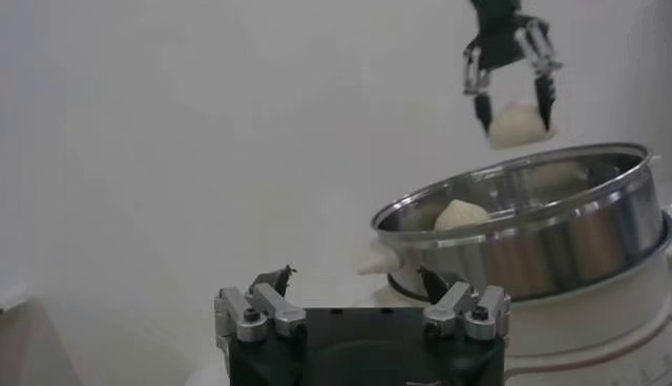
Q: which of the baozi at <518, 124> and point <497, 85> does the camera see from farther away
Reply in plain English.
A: Point <497, 85> lies farther out.
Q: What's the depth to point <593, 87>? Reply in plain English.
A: 0.74m.
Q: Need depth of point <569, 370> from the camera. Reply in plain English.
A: I'd estimate 0.28m.
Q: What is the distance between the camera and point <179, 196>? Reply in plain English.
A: About 0.66m from the camera.
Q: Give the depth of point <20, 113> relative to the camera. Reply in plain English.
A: I'd estimate 0.60m.
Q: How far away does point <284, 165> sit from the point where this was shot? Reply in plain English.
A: Maybe 0.68m.
